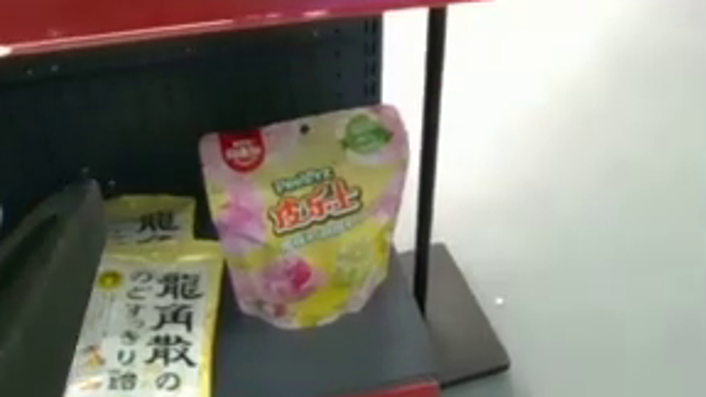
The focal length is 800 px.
Give the 3D distance separating point column 618, row 52 and point column 545, row 297. Use centimetres.

approx. 89.9 cm

Depth of point column 60, row 113 from the viewer (centimetres)?

approx. 80.5 cm

Is point column 618, row 52 nearer to the camera than point column 182, row 324, or the other way round?

point column 182, row 324

how far away is point column 60, row 113 from point column 182, row 324
Use centimetres.

approx. 25.1 cm

What's the distance from my viewpoint to point column 334, row 234 (centimetres)?

approx. 70.6 cm

How far would I have to move to get from point column 334, row 234 to point column 653, row 42 in a straight line (centimetres)?

approx. 173.1 cm

